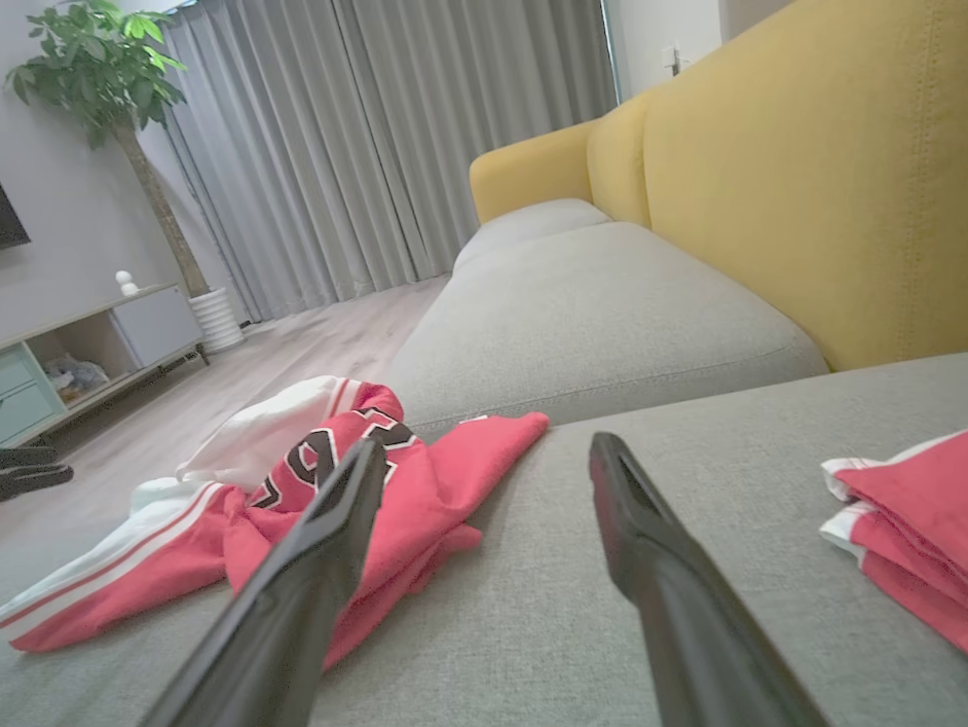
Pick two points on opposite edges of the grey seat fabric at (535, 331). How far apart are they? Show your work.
Actual size: about 48.8 cm
Opposite edges: (395, 358), (750, 292)
Apparent size = sqrt((750 - 395)^2 + (358 - 292)^2) = 361 px
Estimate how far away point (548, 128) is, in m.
3.20
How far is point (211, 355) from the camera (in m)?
3.16
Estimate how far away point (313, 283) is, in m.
3.75
